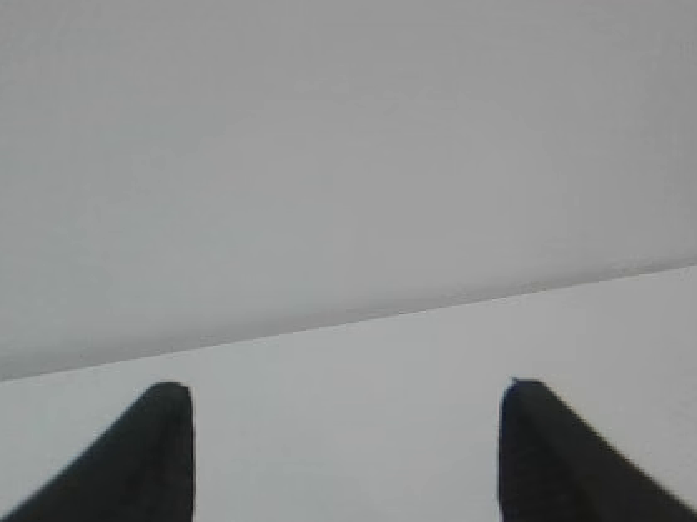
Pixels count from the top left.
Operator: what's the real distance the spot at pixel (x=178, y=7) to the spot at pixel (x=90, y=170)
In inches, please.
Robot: 4.3 in.
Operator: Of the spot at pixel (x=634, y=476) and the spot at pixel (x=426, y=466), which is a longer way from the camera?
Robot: The spot at pixel (x=426, y=466).
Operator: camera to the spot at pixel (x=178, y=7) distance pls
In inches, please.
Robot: 17.8 in.
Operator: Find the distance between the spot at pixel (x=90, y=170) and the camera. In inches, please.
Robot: 18.8 in.
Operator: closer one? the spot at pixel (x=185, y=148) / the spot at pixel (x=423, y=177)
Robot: The spot at pixel (x=185, y=148).
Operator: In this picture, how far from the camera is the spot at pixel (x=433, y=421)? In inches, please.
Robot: 21.1 in.
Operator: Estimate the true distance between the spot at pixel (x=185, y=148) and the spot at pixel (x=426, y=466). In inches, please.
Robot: 9.5 in.
